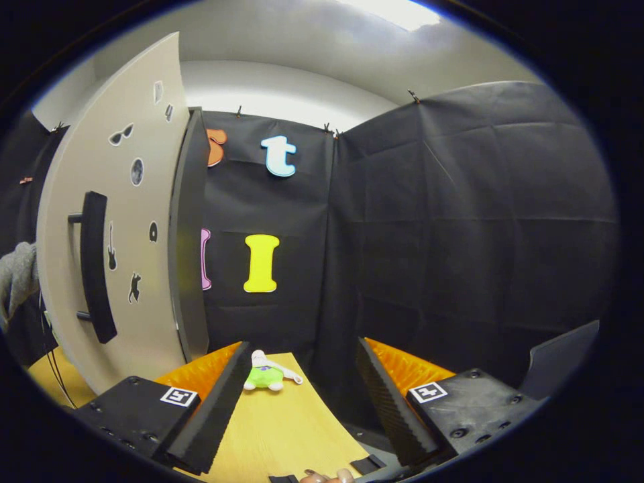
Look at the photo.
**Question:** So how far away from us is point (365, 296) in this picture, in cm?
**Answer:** That's 88.5 centimetres.

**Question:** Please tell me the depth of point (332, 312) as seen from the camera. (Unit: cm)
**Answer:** About 103.8 centimetres from the camera.

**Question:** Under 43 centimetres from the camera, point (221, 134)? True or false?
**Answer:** false

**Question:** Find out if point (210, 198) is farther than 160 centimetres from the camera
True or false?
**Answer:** false

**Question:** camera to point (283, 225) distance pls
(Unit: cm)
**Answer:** Somewhere near 103.7 centimetres.

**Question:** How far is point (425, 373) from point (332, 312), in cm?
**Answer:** Somewhere around 101.1 centimetres.

